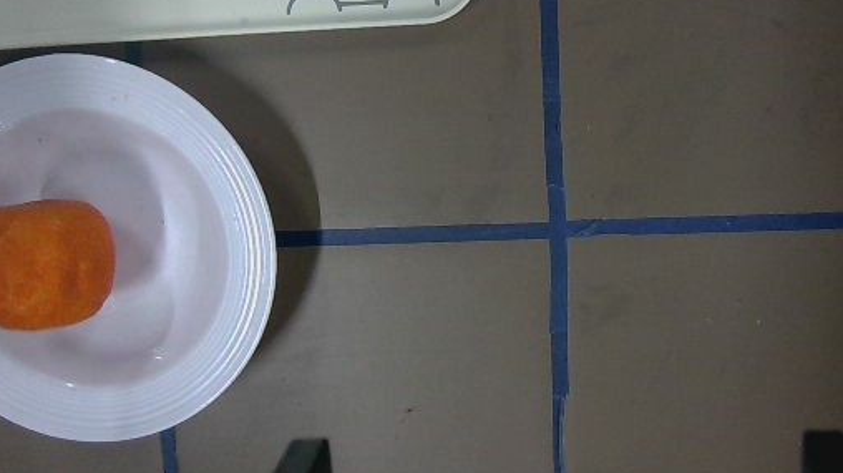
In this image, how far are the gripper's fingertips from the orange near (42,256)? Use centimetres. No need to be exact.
~34cm
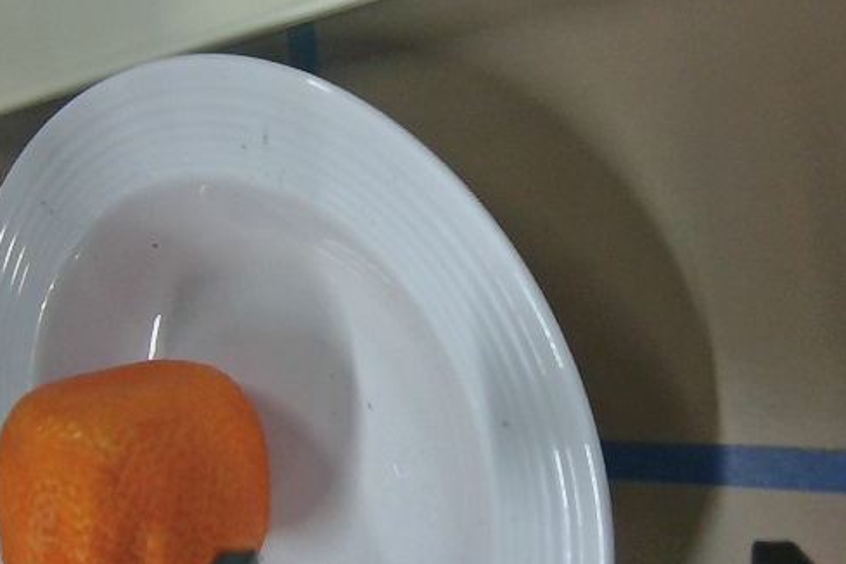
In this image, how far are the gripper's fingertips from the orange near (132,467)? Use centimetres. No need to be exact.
~9cm
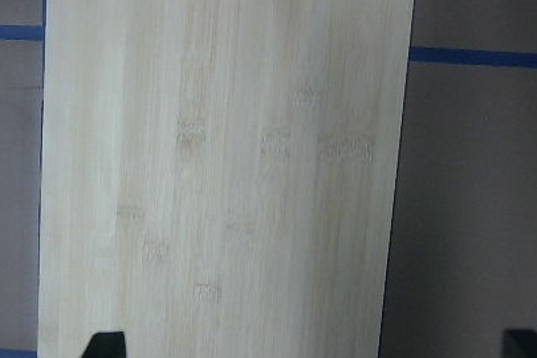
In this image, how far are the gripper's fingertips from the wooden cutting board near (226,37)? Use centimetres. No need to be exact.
~28cm
